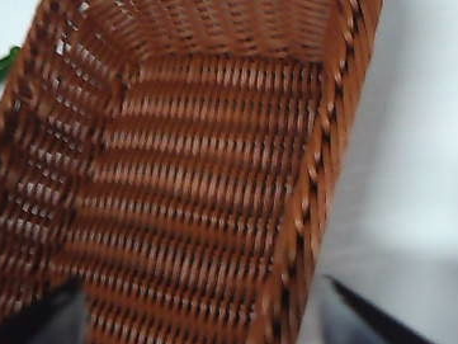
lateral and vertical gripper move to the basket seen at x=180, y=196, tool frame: 12 millimeters left / 45 millimeters down.
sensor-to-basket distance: 304 millimeters.
